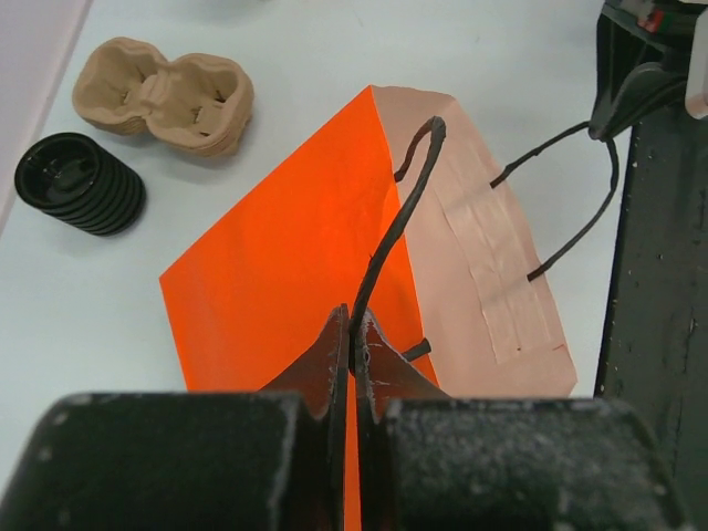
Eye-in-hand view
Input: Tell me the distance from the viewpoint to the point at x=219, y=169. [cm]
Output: About 49.8 cm from the camera.
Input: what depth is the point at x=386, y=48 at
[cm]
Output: Close to 49.0 cm.
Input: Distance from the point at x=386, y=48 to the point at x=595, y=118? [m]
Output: 0.285 m or so.
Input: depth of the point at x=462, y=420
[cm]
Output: Its depth is about 3.4 cm.
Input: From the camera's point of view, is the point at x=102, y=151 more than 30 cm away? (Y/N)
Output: Y
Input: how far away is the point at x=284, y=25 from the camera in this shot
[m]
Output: 0.525 m from the camera.
